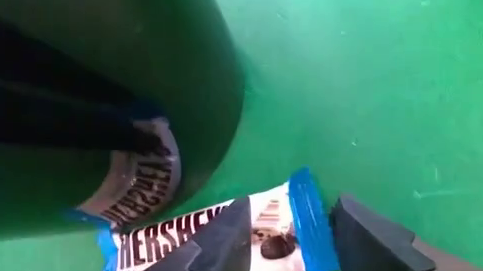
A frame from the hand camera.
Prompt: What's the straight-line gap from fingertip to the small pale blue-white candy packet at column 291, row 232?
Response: 0.8cm

